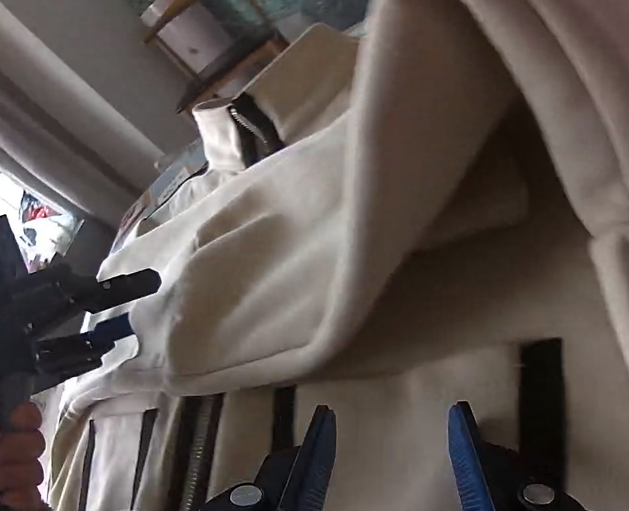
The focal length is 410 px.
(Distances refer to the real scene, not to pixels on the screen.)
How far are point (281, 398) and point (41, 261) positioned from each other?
152.0 centimetres

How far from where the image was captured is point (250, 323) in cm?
19.6

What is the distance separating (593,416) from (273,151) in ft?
0.91

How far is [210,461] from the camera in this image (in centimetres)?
17.9

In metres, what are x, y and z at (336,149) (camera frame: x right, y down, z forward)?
(0.011, -0.058, 0.222)

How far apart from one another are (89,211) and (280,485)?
1.63m

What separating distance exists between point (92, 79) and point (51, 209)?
521 millimetres

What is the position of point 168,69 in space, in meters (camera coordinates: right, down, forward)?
(-0.684, -0.844, 1.648)

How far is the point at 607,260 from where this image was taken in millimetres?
99

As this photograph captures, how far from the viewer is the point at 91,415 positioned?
0.984 feet

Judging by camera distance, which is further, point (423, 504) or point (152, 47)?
point (152, 47)

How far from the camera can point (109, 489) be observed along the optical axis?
228 mm

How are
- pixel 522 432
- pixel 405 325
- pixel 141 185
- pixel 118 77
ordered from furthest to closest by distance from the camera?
pixel 141 185
pixel 118 77
pixel 405 325
pixel 522 432

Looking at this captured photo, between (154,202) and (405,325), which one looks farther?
(154,202)

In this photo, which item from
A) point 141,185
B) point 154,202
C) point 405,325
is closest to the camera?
point 405,325

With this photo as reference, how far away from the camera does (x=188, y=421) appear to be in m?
0.21

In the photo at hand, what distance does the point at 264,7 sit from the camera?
1587 mm

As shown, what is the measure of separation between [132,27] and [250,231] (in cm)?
187.2

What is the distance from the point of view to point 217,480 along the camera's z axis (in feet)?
0.55

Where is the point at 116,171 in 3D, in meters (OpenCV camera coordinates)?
(-0.902, -0.401, 1.687)

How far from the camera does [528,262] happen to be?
0.13 meters

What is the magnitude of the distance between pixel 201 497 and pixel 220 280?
11.4cm

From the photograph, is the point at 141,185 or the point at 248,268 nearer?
the point at 248,268
